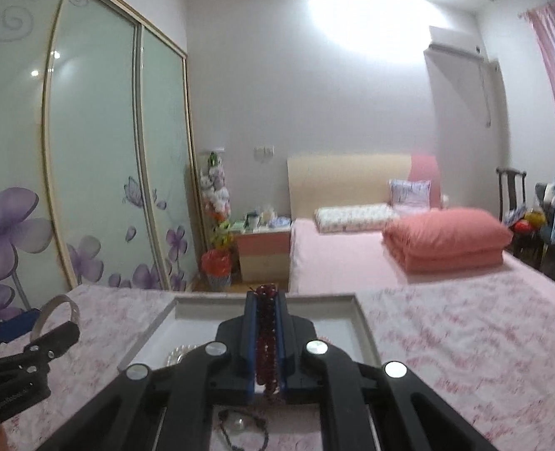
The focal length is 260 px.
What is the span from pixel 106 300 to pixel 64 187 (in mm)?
740

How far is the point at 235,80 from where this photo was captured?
7.031 ft

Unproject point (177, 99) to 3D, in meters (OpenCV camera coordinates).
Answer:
(-0.886, -1.153, 1.989)

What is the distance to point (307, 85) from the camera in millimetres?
2115

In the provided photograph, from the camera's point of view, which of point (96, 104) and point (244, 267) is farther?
point (244, 267)

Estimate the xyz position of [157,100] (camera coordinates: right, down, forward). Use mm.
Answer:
(-905, -973, 1651)

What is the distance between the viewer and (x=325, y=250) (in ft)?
5.140

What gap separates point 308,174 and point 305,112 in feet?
1.902

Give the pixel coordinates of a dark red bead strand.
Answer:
(266,339)

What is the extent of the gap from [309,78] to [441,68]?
1.494 metres

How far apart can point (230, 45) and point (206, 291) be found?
236.4cm

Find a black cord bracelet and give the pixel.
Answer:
(243, 431)

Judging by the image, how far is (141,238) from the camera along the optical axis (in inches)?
58.20

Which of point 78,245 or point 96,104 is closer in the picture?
point 78,245

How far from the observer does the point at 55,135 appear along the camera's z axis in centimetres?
75.8

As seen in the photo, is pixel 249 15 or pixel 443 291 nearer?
pixel 443 291

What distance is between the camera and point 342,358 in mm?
71

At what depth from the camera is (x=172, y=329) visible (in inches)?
15.38

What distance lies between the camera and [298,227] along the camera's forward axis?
2097 millimetres
